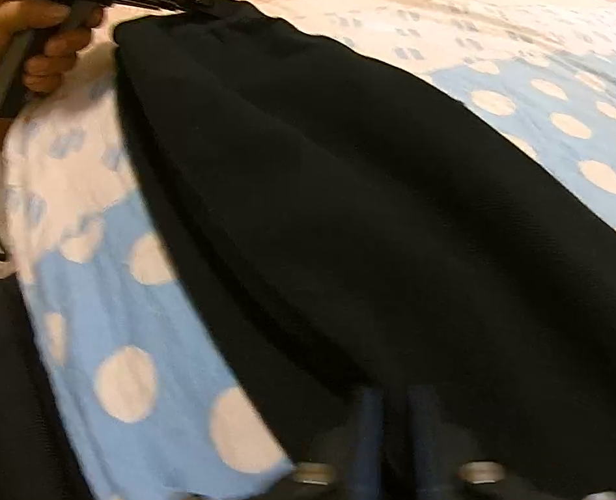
The camera is separated from the surface at (284,327) by 131 mm.
The estimated depth of the surface at (311,374) from the camera is 124 mm.
The surface at (379,325) is at a depth of 126 mm.
In this photo, of the surface at (540,269) and the surface at (462,118), the one closer to the camera is the surface at (540,269).
Relative to the camera, the surface at (564,297) sits at a depth of 119 mm.
